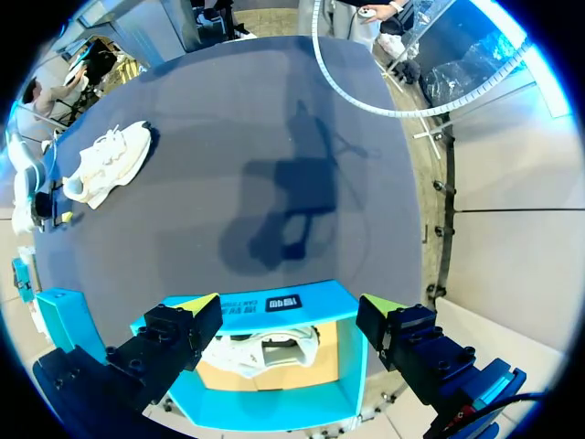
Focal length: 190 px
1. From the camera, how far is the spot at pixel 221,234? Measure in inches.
13.7
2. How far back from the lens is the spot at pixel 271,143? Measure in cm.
35.3
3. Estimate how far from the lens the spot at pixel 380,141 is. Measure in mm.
373
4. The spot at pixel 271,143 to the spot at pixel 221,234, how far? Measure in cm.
20.0
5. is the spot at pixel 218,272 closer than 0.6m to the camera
yes
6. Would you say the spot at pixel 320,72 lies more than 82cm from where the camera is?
no
